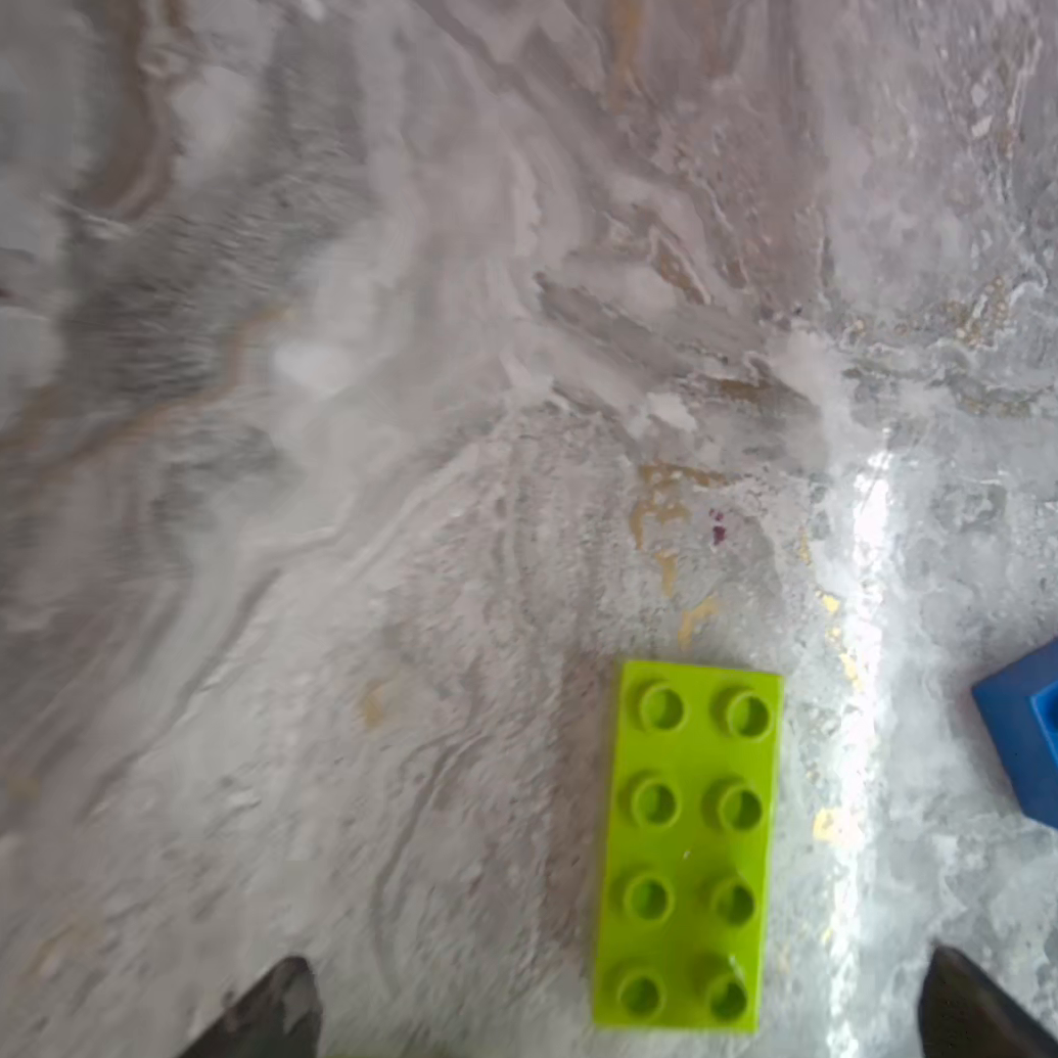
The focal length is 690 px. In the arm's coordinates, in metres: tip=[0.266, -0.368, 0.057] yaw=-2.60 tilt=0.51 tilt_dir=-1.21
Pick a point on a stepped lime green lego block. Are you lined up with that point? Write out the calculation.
Stepped lime green lego block: pixel (679, 940)
Where the gripper would land: (603, 890)
Offset right in the image ≈ 0.015 m
Offset up in the image ≈ -0.009 m
Image right, in the arm's axes = (cos(yaw), sin(yaw)) = (cos(-2.60), sin(-2.60)) = (-0.857, -0.516)
Image up, in the arm's axes = (-sin(yaw), cos(yaw)) = (0.516, -0.857)
Move = offset right × image right + offset up × image up = 0.015 × (-0.857, -0.516) + (-0.009) × (0.516, -0.857) = (-0.017, 0.000) m
Goal = tip + move = (0.266, -0.368) + (-0.017, 0.000) = (0.249, -0.368) m
Distance to move = √((-0.017)² + 0.000²) = 0.017 m
Lined up (within 0.02 m)? 0.017 < 0.02, so yes
